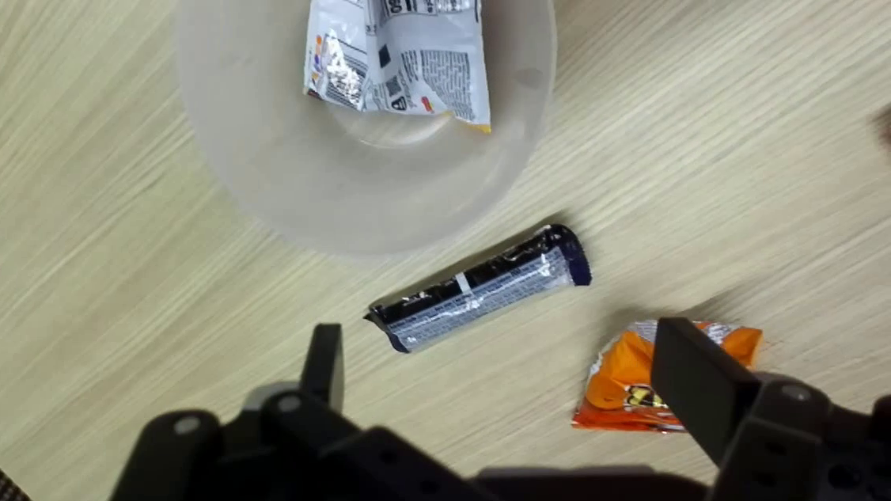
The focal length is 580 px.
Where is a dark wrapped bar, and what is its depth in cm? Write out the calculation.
Location: (485, 291)
Edge pixels: (378, 326), (582, 249)
Size in pixels = √((582 - 378)² + (326 - 249)²) = 218 px
True size ≈ 15.3 cm
Depth = focal length · true size / size in pixels = 580 · 15.3 / 218 = 40.7 cm
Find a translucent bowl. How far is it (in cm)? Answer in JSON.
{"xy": [352, 197], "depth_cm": 38.0}
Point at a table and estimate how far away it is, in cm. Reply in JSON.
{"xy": [115, 237], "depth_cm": 47.5}
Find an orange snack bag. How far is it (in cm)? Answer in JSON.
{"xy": [617, 385], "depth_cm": 36.6}
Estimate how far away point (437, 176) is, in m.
0.376
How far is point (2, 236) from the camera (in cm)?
50.3
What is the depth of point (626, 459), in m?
0.437
